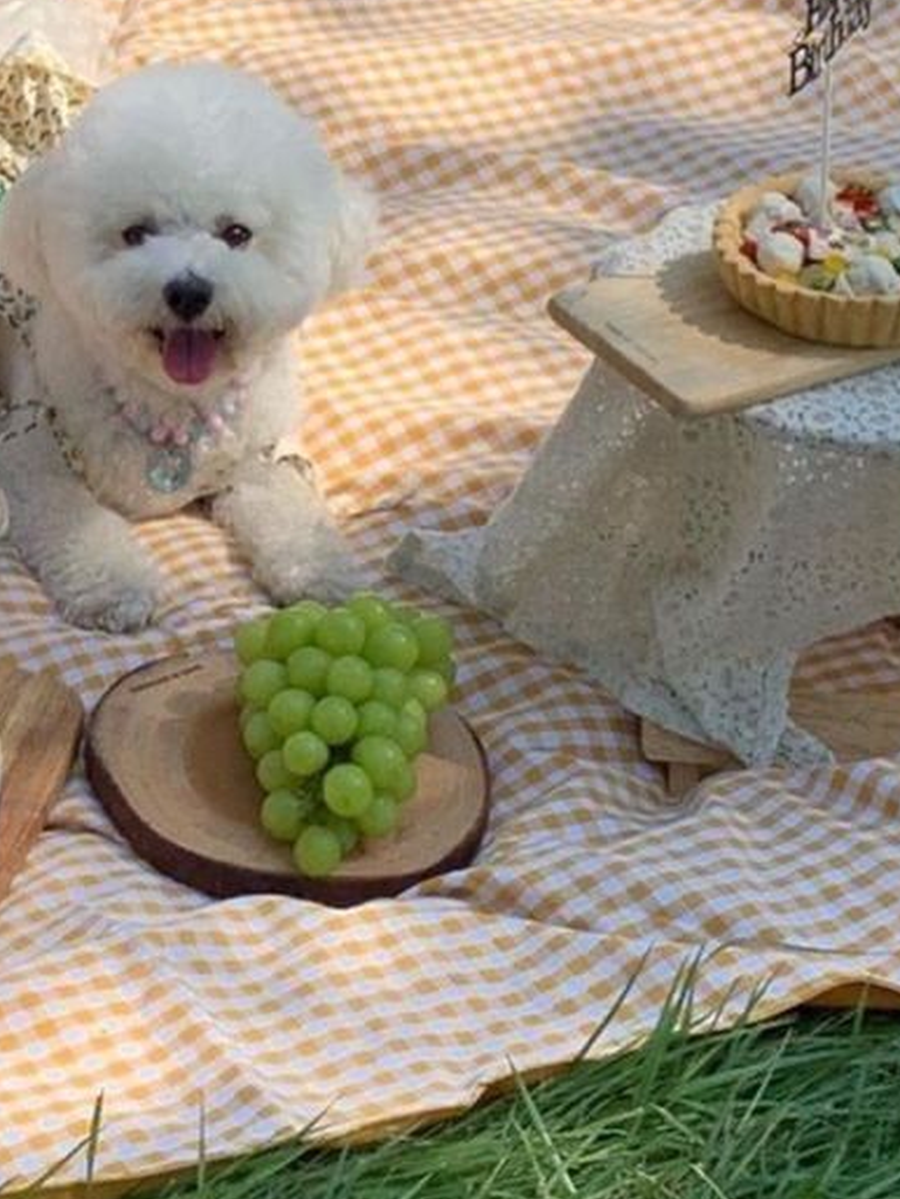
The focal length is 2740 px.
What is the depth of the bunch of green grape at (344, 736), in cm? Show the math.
Endpoints: (324, 604), (324, 876)
Actual size: about 28.4 cm
Size in the image = 876 - 604 = 272 px
Depth = focal length * actual size / size in the image = 2740 * 28.4 / 272 = 286.1 cm
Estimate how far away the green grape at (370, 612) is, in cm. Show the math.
Endpoints: (363, 593), (381, 627)
Actual size: about 4.2 cm
Size in the image = sqrt((381 - 363)^2 + (627 - 593)^2) = 38 px
Depth = focal length * actual size / size in the image = 2740 * 4.2 / 38 = 302.8 cm
